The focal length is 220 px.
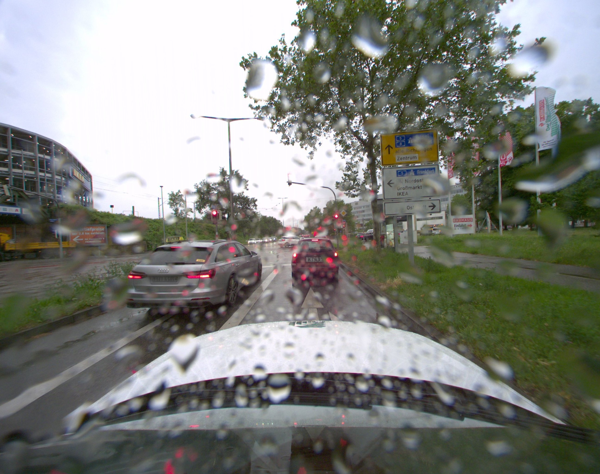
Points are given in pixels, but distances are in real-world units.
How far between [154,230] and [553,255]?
160 feet

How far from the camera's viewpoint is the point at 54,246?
80.6ft

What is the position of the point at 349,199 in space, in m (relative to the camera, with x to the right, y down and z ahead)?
(1.68, -1.33, 8.39)

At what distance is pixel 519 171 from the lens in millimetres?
33892

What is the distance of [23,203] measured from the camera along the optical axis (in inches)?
1046

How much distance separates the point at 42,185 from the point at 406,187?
96553 millimetres

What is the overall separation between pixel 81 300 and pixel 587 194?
15.0 m

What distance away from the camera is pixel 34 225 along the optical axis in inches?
1107

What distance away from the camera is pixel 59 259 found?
76.2ft

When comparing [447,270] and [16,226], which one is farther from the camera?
[16,226]

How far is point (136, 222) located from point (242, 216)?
28.9 meters

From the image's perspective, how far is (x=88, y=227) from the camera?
3057 cm

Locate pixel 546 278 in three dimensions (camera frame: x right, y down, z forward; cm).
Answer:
(682, 118, 633)

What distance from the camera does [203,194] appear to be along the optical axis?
6171 cm

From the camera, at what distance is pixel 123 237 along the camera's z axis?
3280cm

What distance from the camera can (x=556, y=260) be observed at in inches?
341

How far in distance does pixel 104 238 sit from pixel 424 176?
4000 cm

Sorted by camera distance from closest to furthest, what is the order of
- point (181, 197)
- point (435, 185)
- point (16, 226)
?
point (435, 185) < point (16, 226) < point (181, 197)

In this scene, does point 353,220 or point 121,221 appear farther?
point 121,221

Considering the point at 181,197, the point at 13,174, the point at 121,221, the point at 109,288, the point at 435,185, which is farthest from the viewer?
the point at 13,174

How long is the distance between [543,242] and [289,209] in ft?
52.1

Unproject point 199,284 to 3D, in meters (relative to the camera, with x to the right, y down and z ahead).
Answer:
(-1.92, 0.87, 4.11)

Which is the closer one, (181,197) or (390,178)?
(390,178)
